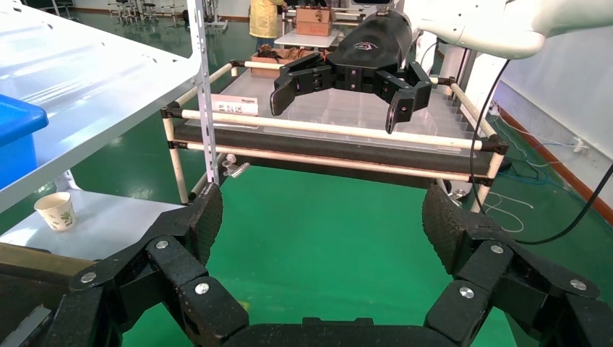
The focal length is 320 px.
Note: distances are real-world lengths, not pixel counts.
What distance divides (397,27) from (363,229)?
42.9 cm

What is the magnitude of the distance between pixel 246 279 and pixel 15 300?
0.435m

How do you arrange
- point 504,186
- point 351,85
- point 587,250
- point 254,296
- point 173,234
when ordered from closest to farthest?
point 173,234
point 351,85
point 254,296
point 587,250
point 504,186

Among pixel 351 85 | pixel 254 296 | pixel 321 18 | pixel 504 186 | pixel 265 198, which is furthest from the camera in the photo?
pixel 321 18

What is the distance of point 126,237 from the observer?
0.790m

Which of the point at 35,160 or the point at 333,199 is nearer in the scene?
the point at 35,160

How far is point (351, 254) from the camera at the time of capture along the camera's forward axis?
0.623 meters

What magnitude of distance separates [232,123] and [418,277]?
0.758 meters

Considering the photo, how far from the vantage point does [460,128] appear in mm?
1118

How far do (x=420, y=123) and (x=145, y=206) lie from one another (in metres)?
0.947

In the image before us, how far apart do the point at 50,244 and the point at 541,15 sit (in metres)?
1.095

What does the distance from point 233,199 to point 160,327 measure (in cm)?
32.3

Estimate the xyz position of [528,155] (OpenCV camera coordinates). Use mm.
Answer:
(1768, -173, 2498)

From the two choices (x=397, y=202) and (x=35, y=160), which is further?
(x=397, y=202)

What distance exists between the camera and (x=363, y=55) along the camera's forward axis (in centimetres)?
32.0

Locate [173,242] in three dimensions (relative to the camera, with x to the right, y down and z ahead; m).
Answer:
(-0.046, 0.022, 0.107)

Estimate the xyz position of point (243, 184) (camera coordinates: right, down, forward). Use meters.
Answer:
(-0.161, 0.019, 0.794)

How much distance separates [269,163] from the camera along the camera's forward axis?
108.7cm

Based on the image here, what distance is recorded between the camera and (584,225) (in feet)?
6.068

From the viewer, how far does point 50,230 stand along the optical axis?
79.3 cm

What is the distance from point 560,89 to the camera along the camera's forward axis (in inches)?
89.32

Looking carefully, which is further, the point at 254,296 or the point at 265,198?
the point at 265,198

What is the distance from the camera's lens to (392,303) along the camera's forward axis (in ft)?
1.766
